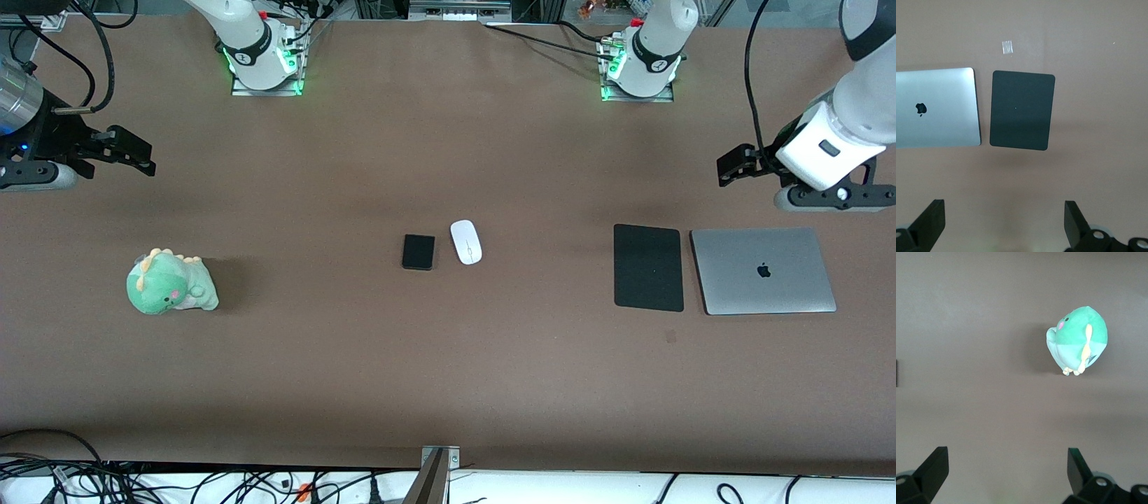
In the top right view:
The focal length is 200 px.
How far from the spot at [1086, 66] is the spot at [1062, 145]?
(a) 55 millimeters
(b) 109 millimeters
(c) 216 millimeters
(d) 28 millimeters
c

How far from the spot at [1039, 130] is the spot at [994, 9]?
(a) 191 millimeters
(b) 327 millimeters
b

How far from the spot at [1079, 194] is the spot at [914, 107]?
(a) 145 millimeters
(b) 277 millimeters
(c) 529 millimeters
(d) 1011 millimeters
c

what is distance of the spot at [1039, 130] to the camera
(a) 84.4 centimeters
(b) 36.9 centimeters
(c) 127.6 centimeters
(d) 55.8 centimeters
d

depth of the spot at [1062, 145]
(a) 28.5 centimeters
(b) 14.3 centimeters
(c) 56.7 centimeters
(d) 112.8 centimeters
c

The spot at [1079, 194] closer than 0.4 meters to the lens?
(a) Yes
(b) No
b

